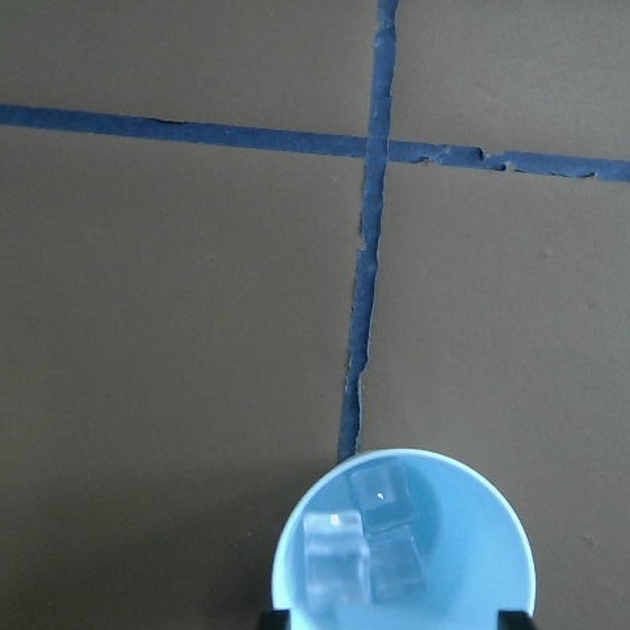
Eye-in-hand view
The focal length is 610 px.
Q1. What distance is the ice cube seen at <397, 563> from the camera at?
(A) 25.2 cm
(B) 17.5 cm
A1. (A) 25.2 cm

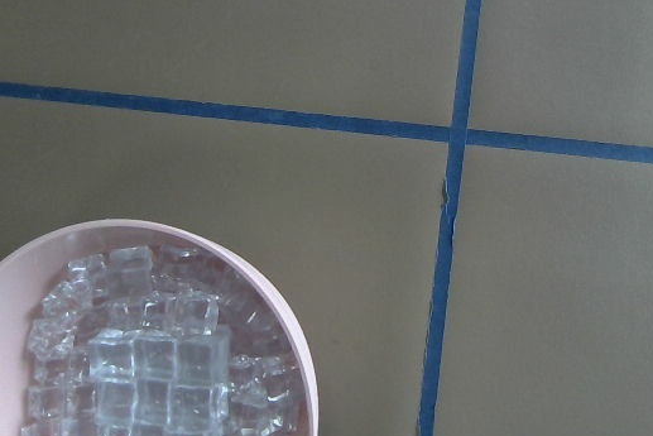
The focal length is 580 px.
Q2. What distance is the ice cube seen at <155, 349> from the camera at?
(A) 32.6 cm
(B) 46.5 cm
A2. (A) 32.6 cm

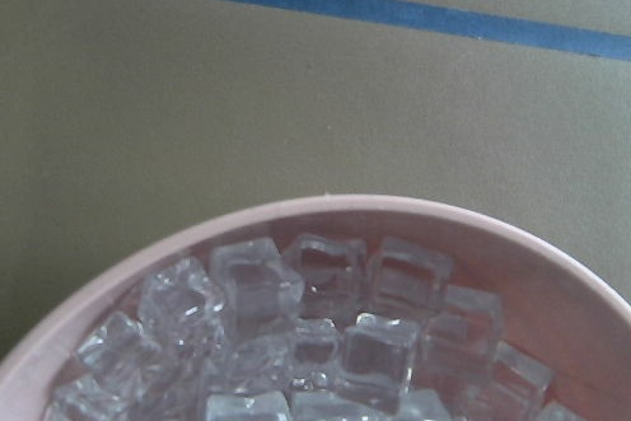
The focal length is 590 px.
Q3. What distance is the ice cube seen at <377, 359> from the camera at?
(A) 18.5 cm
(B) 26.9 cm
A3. (A) 18.5 cm

